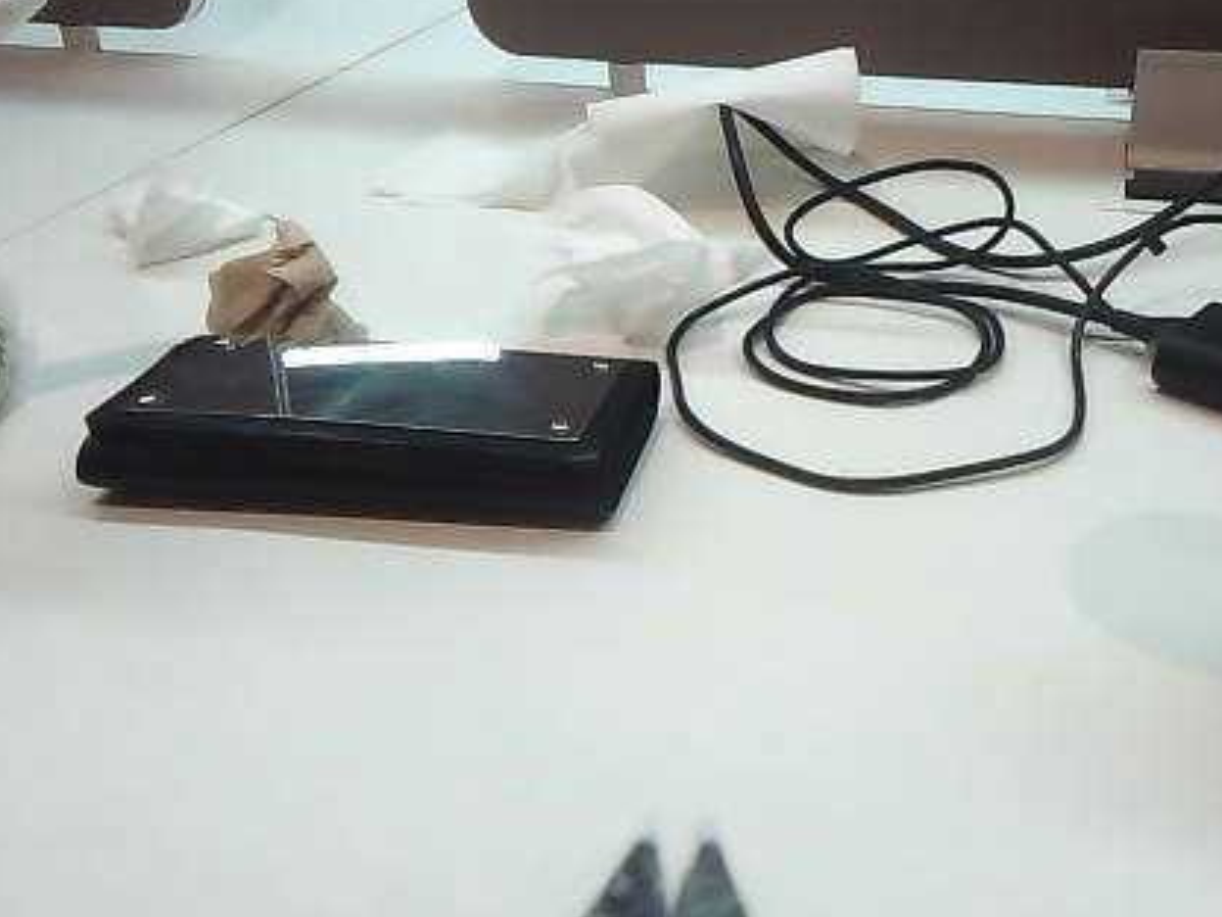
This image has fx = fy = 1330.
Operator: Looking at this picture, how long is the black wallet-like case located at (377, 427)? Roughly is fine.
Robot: Approximately 180 mm.
